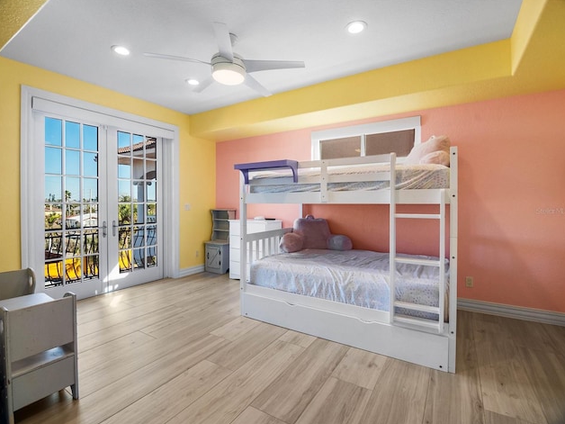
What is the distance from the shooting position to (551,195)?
2.67 meters

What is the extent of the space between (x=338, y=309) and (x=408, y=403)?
81cm

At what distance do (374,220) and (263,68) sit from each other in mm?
2228

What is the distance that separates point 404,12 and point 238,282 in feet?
11.7

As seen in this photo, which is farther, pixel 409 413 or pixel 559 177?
pixel 559 177

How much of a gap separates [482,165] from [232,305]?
3.11 m

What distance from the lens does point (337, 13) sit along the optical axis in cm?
209

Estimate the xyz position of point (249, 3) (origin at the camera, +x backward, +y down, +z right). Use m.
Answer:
(-1.98, -1.49, -0.23)

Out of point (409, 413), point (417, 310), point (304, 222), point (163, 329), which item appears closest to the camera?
point (409, 413)

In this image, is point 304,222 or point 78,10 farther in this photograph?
point 304,222

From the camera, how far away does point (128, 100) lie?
373 cm

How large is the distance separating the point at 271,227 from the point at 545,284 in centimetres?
308

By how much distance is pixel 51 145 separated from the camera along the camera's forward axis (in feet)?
10.4

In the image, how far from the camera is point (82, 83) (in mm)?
3258

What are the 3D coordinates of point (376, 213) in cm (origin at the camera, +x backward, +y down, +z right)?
(-352, 2, 119)

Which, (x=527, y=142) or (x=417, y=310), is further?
(x=527, y=142)

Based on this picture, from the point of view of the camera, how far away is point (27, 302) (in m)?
1.75

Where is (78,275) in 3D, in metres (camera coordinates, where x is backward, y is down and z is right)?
(-3.41, 0.77, -2.50)

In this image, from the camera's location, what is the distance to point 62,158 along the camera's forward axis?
326 centimetres

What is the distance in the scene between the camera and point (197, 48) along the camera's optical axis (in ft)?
8.40

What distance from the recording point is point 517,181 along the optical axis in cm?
280

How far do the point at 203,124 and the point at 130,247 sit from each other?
84.0 inches

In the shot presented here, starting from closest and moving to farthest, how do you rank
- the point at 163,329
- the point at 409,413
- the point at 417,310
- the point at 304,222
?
the point at 409,413 < the point at 417,310 < the point at 163,329 < the point at 304,222
